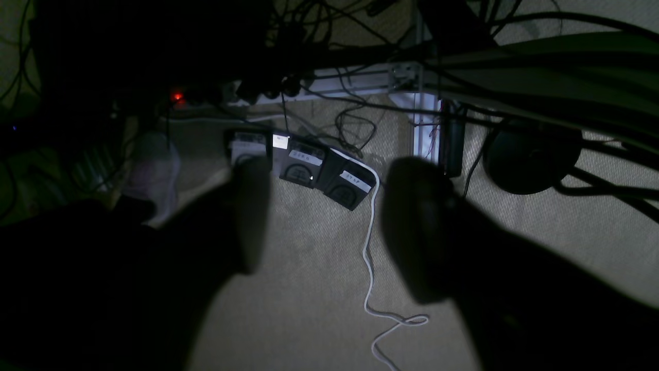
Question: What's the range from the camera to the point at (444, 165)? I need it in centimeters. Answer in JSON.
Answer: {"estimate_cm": 64.6}

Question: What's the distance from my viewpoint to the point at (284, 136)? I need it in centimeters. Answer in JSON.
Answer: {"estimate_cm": 67.1}

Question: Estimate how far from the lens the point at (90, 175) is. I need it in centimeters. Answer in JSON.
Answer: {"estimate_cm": 69.2}

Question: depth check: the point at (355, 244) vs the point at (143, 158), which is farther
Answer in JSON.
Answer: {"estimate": "point at (355, 244)"}

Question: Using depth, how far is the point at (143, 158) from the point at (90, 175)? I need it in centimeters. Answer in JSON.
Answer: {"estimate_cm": 15.5}

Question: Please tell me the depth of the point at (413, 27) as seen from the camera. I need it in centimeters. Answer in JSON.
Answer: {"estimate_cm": 59.6}

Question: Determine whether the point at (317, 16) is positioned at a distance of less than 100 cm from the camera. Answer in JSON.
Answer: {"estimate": true}

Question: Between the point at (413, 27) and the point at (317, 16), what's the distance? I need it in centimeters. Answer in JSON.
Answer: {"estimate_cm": 20.8}

